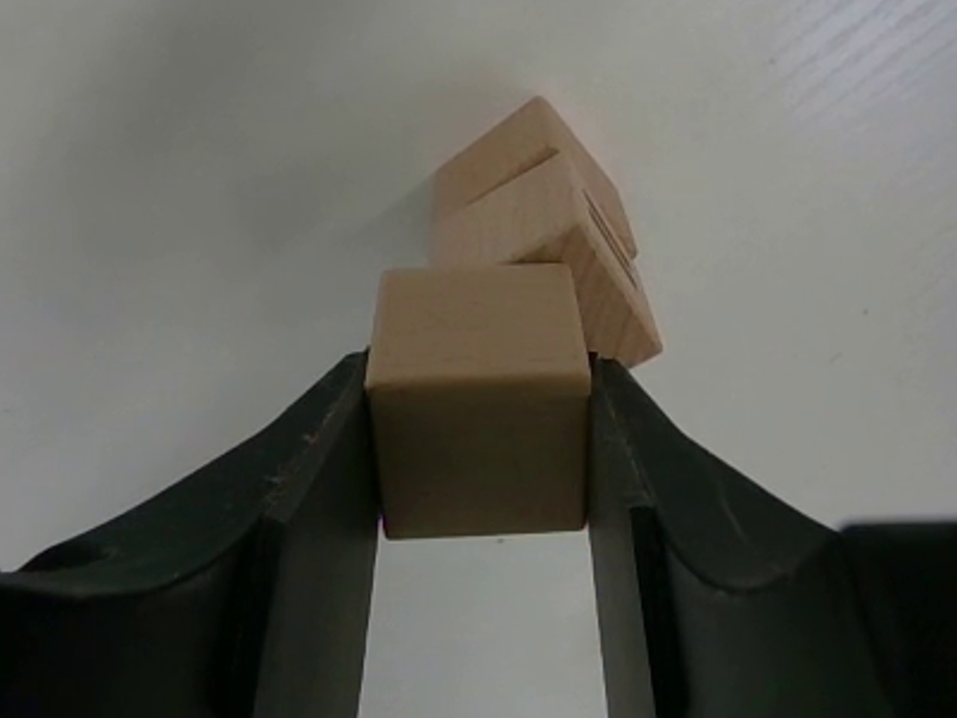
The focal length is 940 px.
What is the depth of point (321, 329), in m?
0.221
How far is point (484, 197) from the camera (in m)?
0.178
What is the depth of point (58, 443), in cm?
23.4
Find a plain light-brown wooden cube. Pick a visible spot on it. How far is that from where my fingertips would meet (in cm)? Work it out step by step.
Where the fingertips would meet: pixel (483, 374), depth ≈ 14.9 cm
Plain light-brown wooden cube: pixel (477, 357), depth ≈ 13.0 cm
Ahead = object depth − fingertip depth = 13.0 − 14.9 = -1.9 cm
Right of the fingertips ≈ 0.0 cm
Down from the fingertips ≈ -0.5 cm
Straight-line distance = √(ahead² + right² + down²) = √((-1.9)² + 0.0² + (-0.5)²) = 2.0 cm
